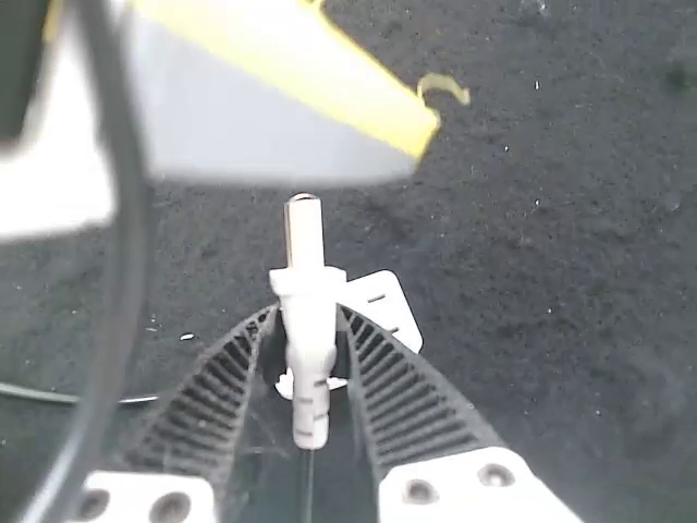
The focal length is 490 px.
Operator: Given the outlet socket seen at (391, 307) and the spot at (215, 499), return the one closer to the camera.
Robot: The spot at (215, 499)
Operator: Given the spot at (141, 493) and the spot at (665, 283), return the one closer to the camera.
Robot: The spot at (141, 493)
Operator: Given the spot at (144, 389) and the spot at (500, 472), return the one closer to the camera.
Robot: The spot at (500, 472)
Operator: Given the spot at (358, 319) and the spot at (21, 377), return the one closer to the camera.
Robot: The spot at (358, 319)
